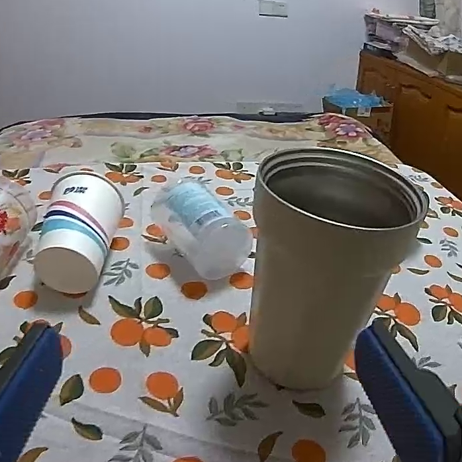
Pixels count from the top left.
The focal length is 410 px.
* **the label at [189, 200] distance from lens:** 13.2 inches
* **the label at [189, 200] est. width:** 1.4 inches
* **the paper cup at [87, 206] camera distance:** 12.2 inches
